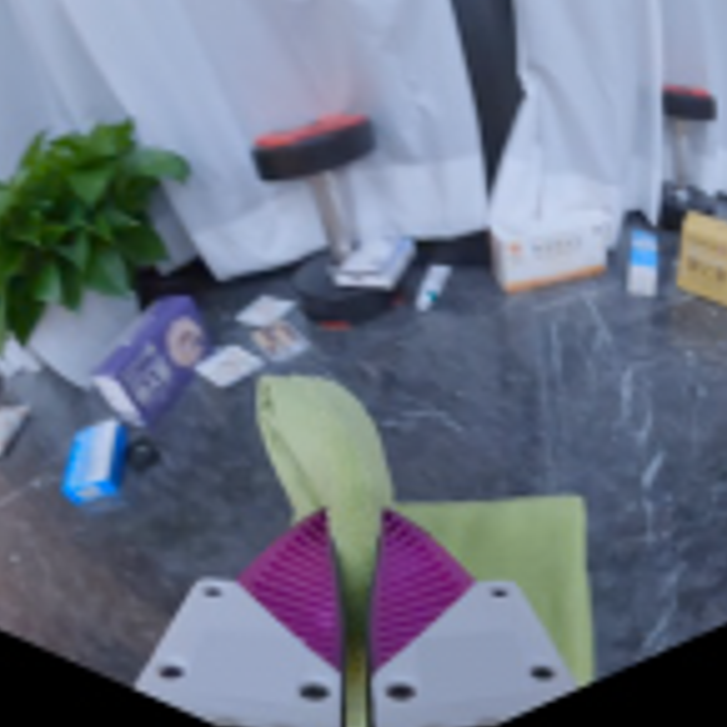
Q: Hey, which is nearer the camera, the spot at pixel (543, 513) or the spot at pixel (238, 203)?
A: The spot at pixel (543, 513) is nearer.
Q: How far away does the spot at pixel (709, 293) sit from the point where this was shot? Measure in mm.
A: The depth is 455 millimeters.
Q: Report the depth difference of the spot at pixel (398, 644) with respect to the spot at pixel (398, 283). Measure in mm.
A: Depth difference is -509 millimeters.
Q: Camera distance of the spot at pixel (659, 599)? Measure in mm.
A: The depth is 230 millimeters.
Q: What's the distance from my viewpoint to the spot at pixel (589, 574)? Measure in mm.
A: 270 millimeters, roughly.
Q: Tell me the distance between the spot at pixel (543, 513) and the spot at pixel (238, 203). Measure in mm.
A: I'd say 587 millimeters.
